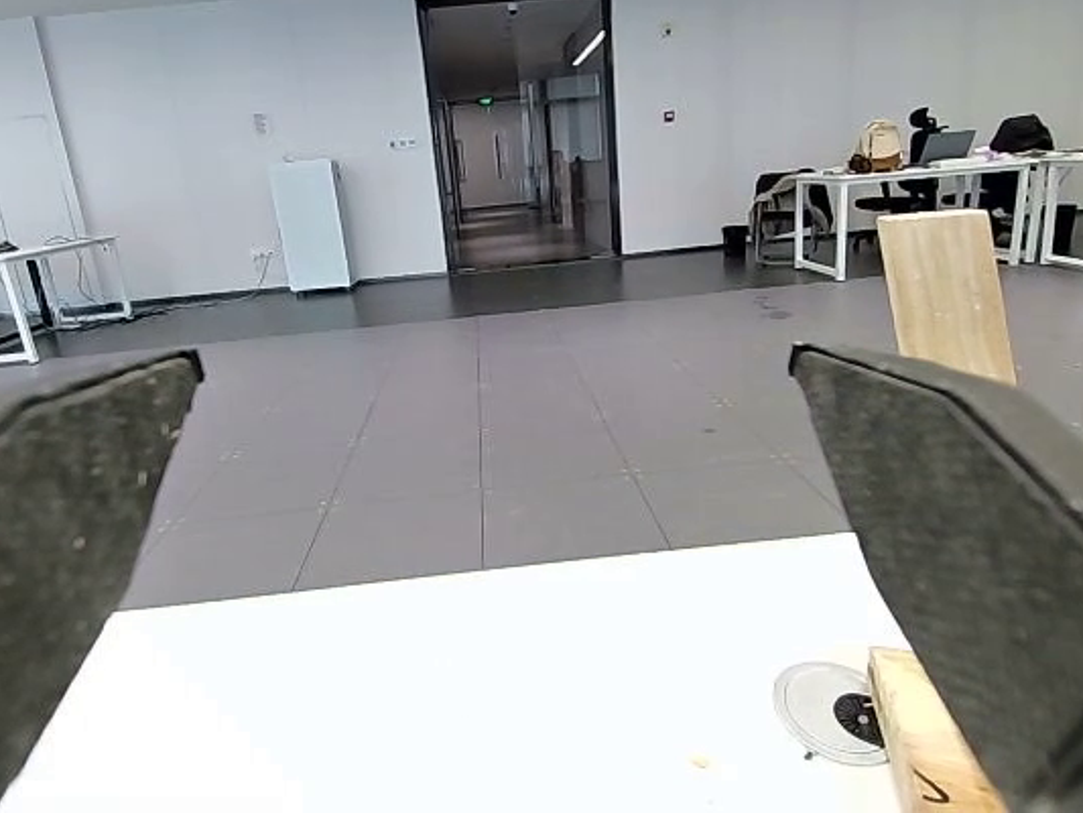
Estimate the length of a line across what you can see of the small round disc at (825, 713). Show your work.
Actual size: about 5.6 cm
Opposite edges: (814, 662), (837, 763)
Size in pixels = sqrt((837 - 814)^2 + (763 - 662)^2) = 104 px
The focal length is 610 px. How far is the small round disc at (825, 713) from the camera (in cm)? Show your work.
Depth = focal length * actual size / size in pixels = 610 * 5.6 / 104 = 32.8 cm
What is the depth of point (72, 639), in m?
0.070
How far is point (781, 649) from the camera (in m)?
0.354
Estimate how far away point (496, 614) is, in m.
0.392
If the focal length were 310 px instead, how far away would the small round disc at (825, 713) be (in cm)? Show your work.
Depth = focal length * actual size / size in pixels = 310 * 5.6 / 104 = 16.7 cm
